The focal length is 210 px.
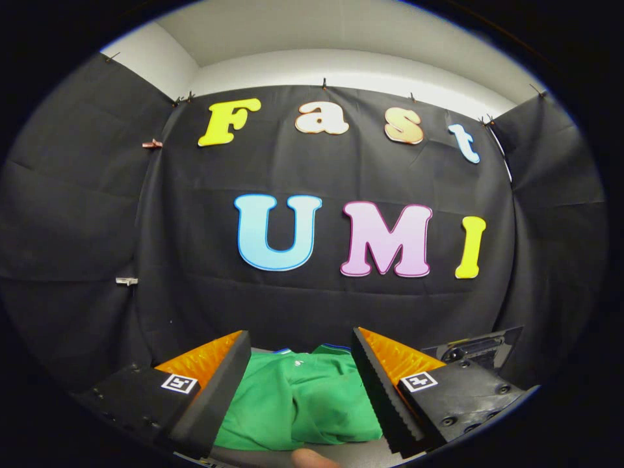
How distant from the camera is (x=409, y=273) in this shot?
2.522ft

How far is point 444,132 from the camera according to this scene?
82.4 cm

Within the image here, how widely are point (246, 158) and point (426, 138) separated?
0.86m

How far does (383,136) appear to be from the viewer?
2.699ft

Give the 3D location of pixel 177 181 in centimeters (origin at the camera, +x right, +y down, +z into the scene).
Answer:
(-61.8, -28.6, 79.1)

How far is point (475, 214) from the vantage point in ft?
2.59

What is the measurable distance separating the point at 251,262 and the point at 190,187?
47.2 centimetres

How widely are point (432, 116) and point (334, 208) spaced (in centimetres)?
88.5

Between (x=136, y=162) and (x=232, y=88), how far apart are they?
711mm

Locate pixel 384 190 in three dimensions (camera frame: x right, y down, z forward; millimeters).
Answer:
(295, -205, 801)

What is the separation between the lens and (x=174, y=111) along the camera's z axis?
828 millimetres

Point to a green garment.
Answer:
(298, 403)

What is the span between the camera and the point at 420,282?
76.3 cm

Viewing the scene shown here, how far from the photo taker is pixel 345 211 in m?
0.79

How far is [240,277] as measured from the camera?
0.76 m
